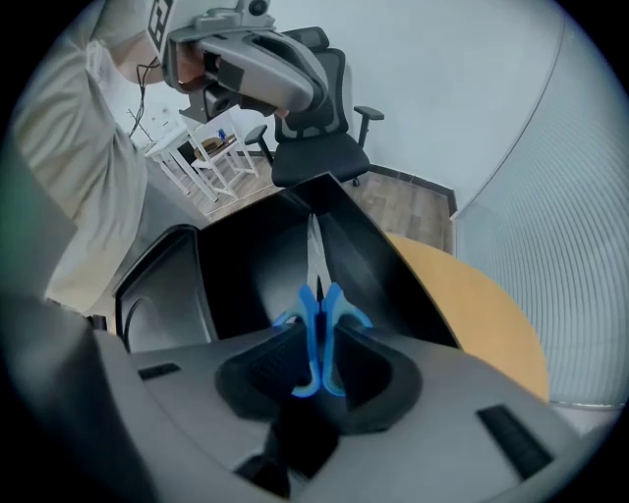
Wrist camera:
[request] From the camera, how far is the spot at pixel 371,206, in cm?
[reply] Somewhere near 103.1 cm.
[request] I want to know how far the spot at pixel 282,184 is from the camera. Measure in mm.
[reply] It's about 653 mm away.
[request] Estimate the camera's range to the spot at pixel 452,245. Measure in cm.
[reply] About 84.1 cm.
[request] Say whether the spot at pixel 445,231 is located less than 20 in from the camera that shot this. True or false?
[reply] false
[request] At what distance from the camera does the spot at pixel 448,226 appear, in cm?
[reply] That's 89.7 cm.
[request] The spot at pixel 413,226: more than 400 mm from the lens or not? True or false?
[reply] true
